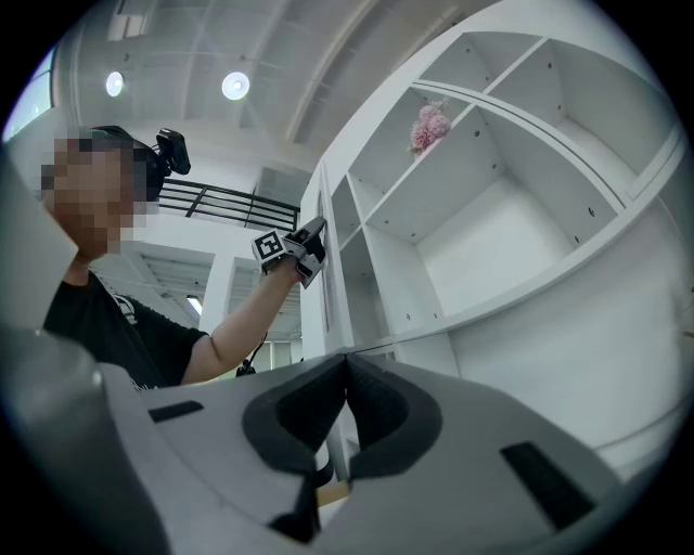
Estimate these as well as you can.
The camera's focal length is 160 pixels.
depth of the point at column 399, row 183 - 34.3 centimeters.
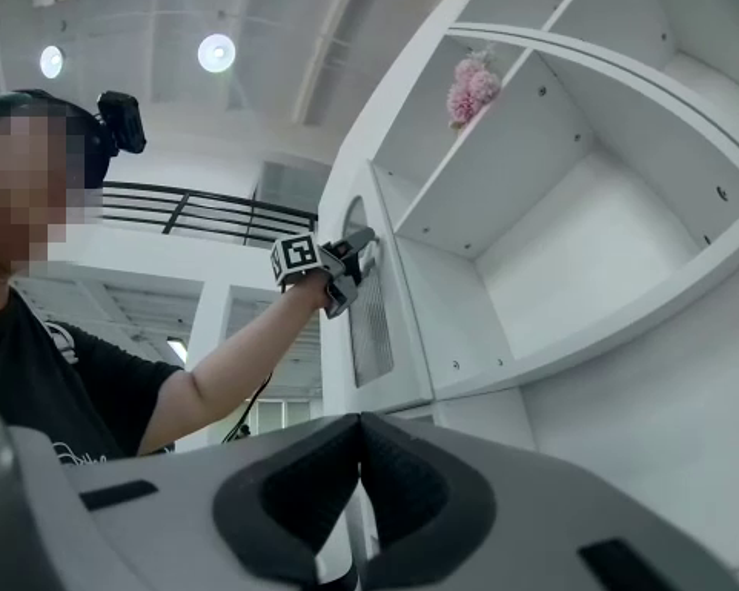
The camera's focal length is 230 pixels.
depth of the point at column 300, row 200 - 402.2 centimeters.
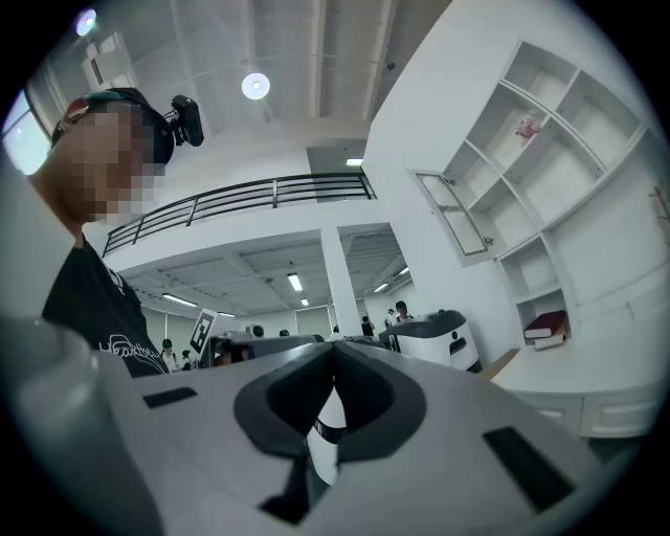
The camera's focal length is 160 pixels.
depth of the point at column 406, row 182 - 155.7 centimeters.
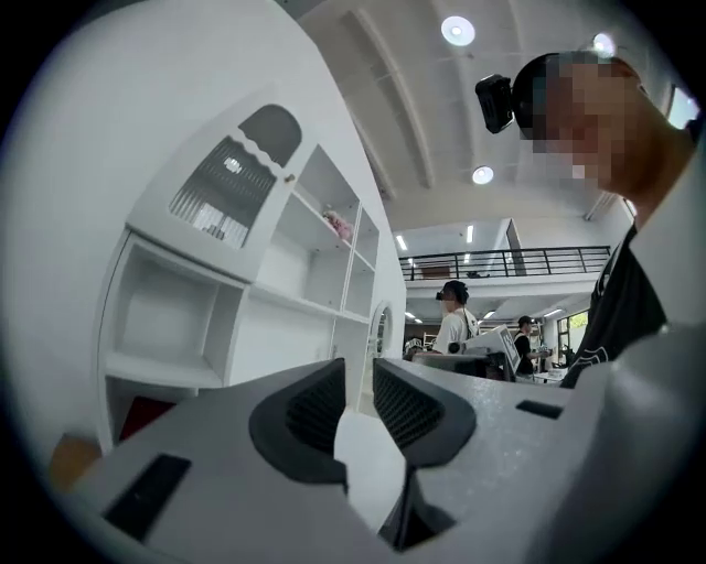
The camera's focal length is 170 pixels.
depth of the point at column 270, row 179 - 40.7 centimeters.
